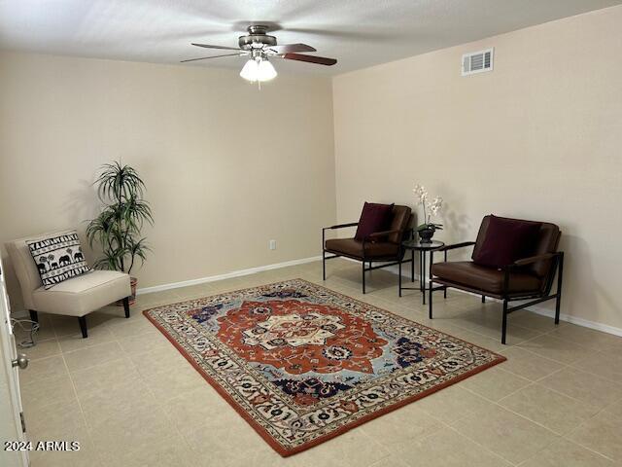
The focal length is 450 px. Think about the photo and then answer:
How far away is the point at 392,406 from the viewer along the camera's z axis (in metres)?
2.70

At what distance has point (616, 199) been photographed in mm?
3527

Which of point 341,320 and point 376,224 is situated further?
point 376,224

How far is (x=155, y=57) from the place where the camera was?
4.65 m

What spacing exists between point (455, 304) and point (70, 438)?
11.2 ft

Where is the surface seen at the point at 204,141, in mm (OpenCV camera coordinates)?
(-1257, -1085, 5352)

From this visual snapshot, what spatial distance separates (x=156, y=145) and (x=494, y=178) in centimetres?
359

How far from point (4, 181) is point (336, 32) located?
338 cm

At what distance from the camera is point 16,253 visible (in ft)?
12.9

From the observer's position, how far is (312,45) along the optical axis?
4301mm

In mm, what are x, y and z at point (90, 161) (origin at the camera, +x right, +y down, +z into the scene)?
(-2289, -753, 4711)

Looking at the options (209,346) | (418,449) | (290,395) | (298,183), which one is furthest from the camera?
(298,183)

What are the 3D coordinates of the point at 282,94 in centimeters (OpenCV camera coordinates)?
(-37, -179, 585)

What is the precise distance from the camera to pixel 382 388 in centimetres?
291

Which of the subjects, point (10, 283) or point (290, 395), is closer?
point (290, 395)

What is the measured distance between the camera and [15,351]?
1.88 meters

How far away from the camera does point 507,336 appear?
3.66 m

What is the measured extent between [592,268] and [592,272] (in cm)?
4

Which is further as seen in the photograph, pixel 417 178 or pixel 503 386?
pixel 417 178

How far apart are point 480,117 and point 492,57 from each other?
0.54 meters

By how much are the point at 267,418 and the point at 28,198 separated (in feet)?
11.1

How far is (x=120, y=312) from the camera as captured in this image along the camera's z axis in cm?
454

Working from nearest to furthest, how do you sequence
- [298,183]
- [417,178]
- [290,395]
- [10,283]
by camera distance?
[290,395] < [10,283] < [417,178] < [298,183]
